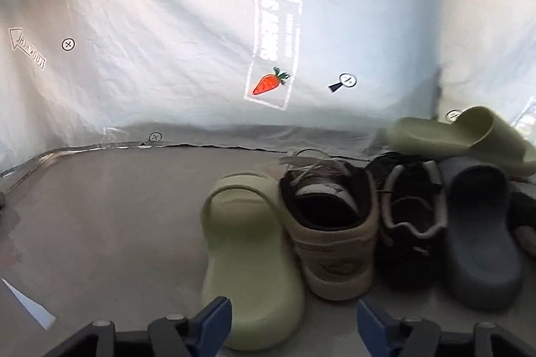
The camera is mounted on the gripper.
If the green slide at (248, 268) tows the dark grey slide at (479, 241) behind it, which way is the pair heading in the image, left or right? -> Left
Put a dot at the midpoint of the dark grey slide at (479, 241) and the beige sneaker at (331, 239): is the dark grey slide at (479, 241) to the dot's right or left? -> Right
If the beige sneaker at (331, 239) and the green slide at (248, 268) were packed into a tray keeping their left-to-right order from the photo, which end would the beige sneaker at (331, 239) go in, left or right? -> Right
